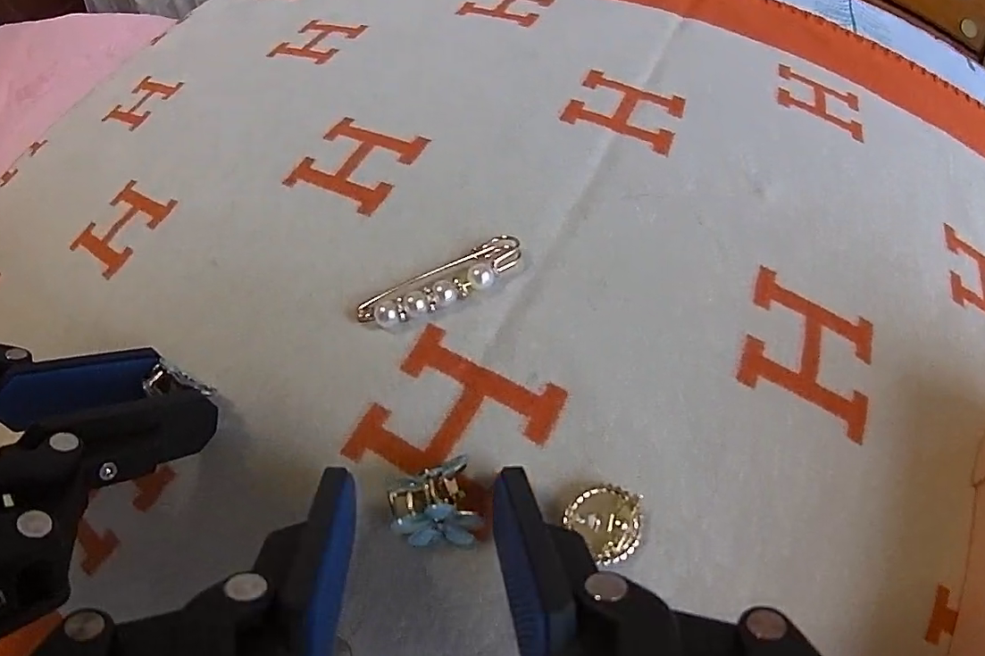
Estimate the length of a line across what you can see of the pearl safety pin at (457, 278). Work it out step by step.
Physical size ≈ 5.2 cm
Endpoints: (365, 323), (520, 248)
Apparent size = √((520 − 365)² + (323 − 248)²) = 172 px
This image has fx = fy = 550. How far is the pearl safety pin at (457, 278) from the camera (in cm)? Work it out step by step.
Distance from the camera = focal length × physical size ÷ apparent size = 550 × 5.2 ÷ 172 = 16.6 cm
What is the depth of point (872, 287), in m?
0.14
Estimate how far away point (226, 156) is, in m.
0.22
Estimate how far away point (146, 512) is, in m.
0.14
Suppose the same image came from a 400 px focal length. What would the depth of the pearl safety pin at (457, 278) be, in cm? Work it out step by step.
Distance from the camera = focal length × physical size ÷ apparent size = 400 × 5.2 ÷ 172 = 12.1 cm
